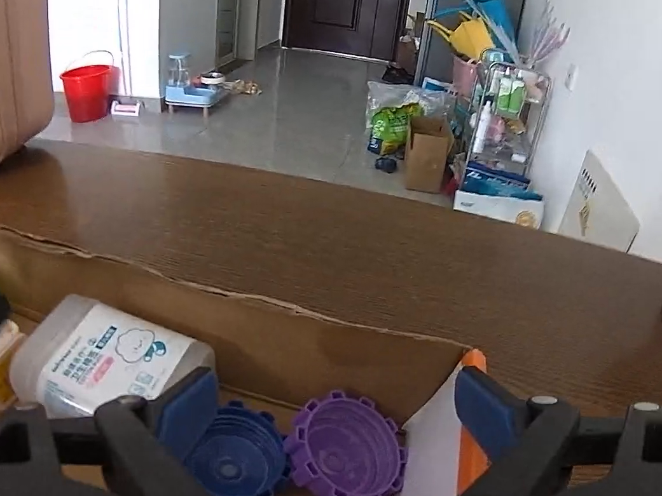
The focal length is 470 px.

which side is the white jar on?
left
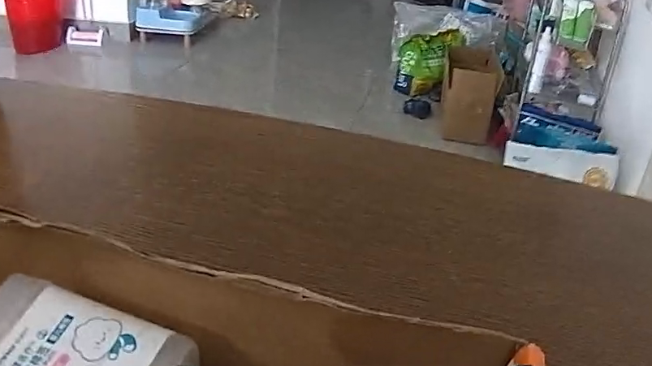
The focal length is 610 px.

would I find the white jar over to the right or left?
left
